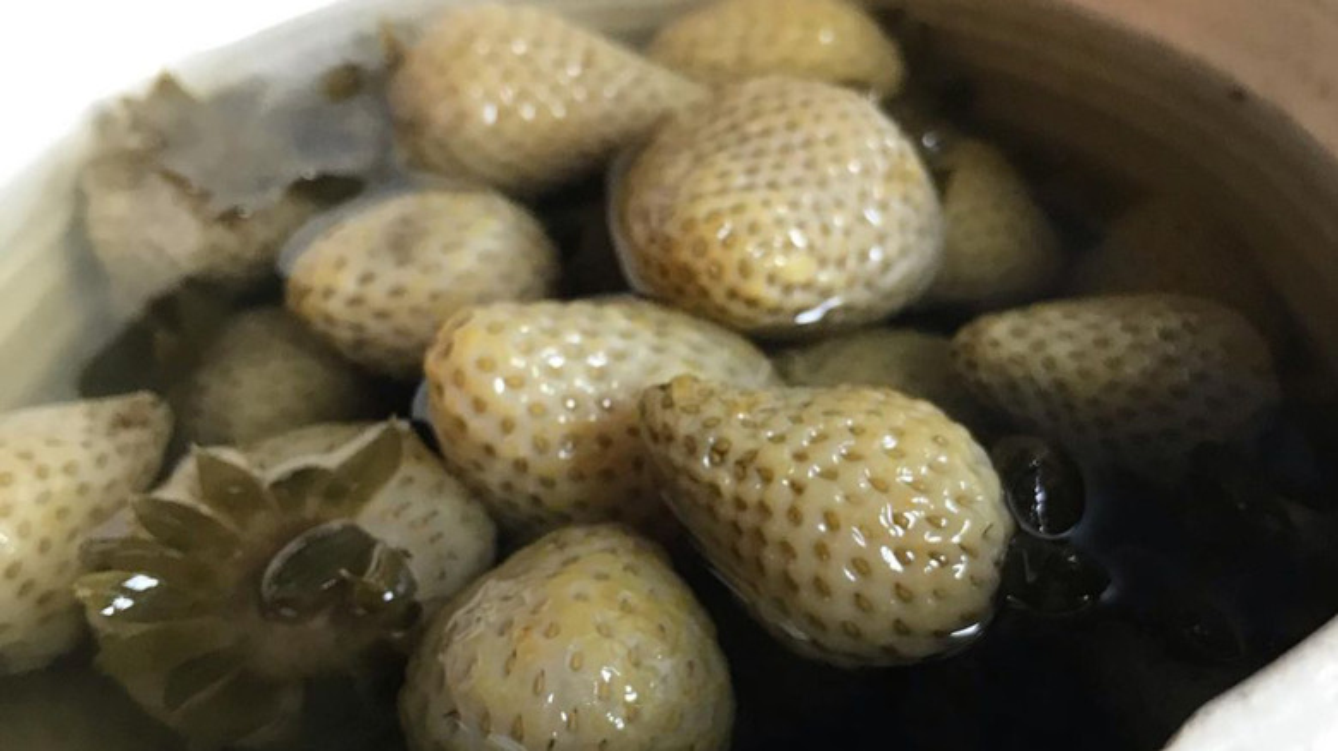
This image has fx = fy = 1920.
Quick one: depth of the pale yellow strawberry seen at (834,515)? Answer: That's 15.7 cm.
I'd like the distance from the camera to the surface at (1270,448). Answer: 18.1 cm from the camera.
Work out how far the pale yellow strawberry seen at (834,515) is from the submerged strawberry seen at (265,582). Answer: ~5.2 cm
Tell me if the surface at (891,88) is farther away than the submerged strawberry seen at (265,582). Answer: yes
